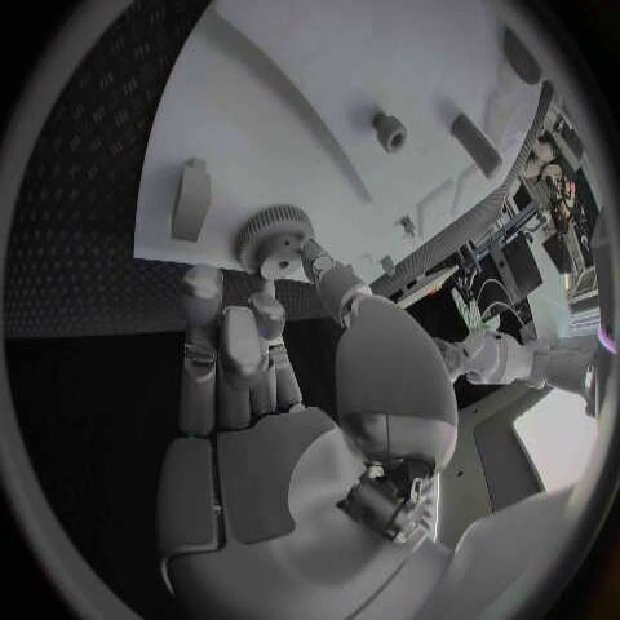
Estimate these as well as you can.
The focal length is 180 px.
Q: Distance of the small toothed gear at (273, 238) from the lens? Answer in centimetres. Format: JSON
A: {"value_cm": 11.4}
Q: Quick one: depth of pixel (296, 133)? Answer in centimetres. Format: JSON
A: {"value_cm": 6.9}
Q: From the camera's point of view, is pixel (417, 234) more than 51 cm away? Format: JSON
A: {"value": false}
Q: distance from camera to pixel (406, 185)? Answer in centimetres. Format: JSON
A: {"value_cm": 12.3}
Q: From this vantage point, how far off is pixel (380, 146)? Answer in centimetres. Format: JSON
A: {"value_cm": 7.6}
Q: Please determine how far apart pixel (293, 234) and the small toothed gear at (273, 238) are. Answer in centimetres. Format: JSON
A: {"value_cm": 1.5}
